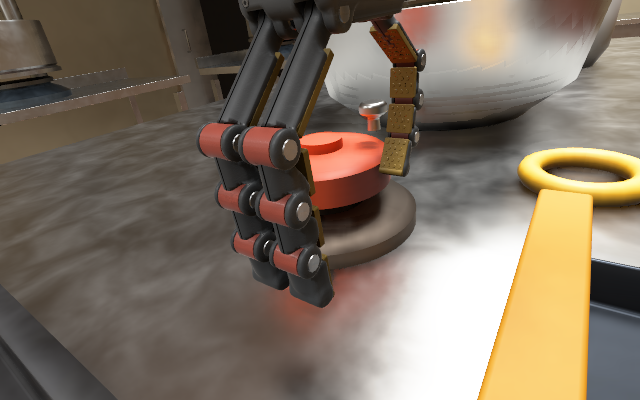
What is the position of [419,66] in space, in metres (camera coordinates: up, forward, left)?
(0.090, 0.238, -0.067)

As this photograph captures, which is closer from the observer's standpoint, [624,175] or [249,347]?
[249,347]

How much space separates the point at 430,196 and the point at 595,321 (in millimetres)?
168

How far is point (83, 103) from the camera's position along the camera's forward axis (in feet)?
6.297

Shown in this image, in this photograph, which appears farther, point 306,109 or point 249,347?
point 249,347

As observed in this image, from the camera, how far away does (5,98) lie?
184.7cm

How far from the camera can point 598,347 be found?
0.549 ft

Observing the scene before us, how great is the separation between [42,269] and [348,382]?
0.918 feet

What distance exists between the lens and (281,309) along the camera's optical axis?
22.0cm

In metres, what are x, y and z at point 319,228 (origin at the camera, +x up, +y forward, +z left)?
(-0.012, 0.152, 0.000)

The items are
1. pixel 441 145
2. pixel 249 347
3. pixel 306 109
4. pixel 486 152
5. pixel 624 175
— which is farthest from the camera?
pixel 441 145

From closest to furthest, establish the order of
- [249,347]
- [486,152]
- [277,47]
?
[277,47]
[249,347]
[486,152]

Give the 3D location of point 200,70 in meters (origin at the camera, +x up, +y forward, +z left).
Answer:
(1.043, 2.844, 0.962)

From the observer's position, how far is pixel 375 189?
26.1 centimetres

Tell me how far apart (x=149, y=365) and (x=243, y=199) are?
119 millimetres

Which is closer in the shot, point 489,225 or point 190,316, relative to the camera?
point 190,316

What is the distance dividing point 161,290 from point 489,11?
403mm

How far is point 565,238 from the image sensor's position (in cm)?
14.0

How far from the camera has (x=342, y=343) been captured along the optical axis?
0.191 meters

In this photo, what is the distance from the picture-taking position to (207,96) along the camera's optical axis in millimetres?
4907

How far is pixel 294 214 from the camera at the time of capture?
0.135 metres

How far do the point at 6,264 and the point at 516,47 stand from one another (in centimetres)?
54.8

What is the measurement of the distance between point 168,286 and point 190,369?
8.3cm
